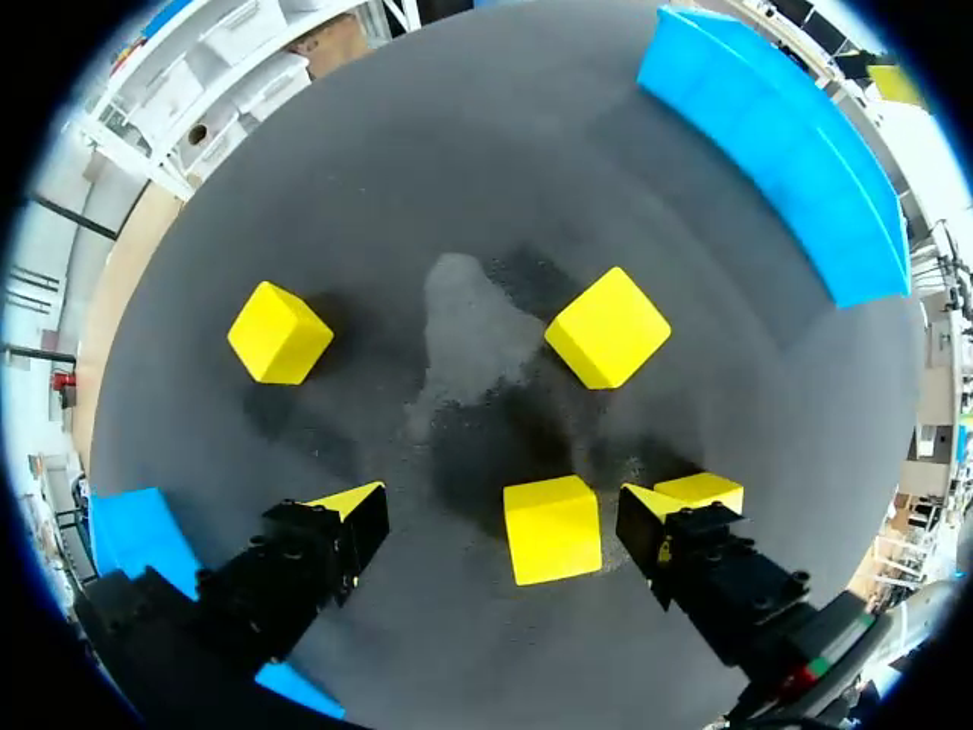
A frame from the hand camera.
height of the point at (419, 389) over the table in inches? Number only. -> 0.0
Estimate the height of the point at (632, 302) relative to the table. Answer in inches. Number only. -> 1.2
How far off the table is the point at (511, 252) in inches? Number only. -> 0.0
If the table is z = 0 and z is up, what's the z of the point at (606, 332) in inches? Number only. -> 1.2
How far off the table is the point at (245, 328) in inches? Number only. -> 1.2
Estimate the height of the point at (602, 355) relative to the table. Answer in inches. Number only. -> 1.2
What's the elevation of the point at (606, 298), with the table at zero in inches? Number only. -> 1.2
